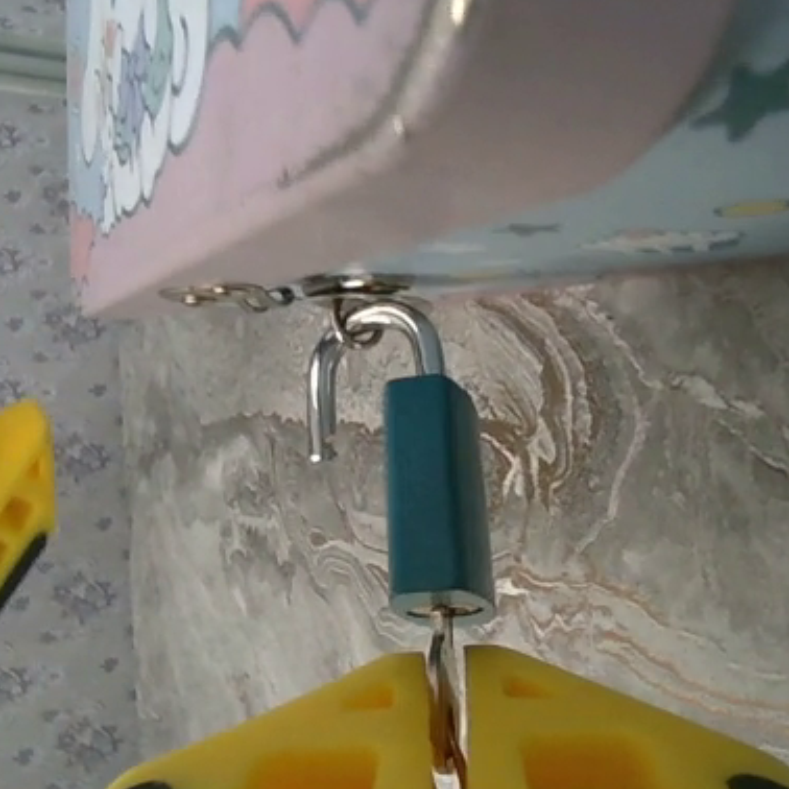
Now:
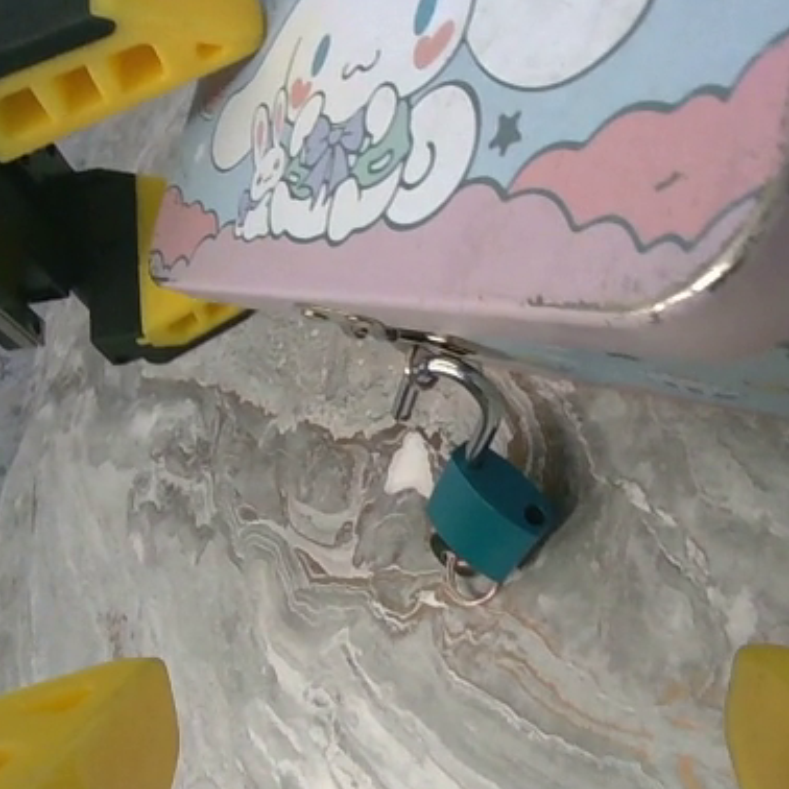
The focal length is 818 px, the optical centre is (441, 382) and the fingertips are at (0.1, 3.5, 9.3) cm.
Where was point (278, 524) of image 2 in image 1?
[346, 542]
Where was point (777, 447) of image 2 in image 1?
out of view
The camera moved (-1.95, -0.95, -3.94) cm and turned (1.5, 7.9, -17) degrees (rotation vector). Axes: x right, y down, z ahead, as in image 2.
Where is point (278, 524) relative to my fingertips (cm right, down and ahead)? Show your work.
Same point in image 1: (346, 542)
Lens distortion: small
Corrected for the turn = (346, 542) rotated by (-1.5, -7.9, 17) degrees = (182, 516)
Parallax in x = 182 - 278 = -96 px
Pixels from centre = 182 - 441 = -259 px
Depth = (focal length · move right - pixels from centre · move ahead) / parallax = (818 · (-1.95) - (-259) · (-3.94)) / (-96) = (-1595.1 - 1020.46) / (-96) = -2615.56 / (-96) = 27.2 cm
Right of the camera = (x - centre x) · depth / focal length = (278 - 441) · 27.2 / 818 = -5.4 cm
Down from the camera = (y - centre y) · depth / focal length = (524 - 382) · 27.2 / 818 = 4.7 cm
From the fingertips = (right, down, depth) - fingertips = (-5.4, 4.7, 27.2) - (0.1, 3.5, 9.3) = (-5.5, 1.2, 17.9) cm
Between the fingers? no
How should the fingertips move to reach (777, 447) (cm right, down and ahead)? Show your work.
Same point in image 1: out of view, so can't triangulate
Estimated depth ≈ 14.1 cm
Right of the camera = (x - centre x) · depth / focal length = (777 - 441) · 14.1 / 818 = 5.8 cm
Down from the camera = (y - centre y) · depth / focal length = (447 - 382) · 14.1 / 818 = 1.1 cm
From the fingertips = (right, down, depth) - fingertips = (5.8, 1.1, 14.1) - (0.1, 3.5, 9.3) = (5.7, -2.4, 4.8) cm
Between the fingers? no
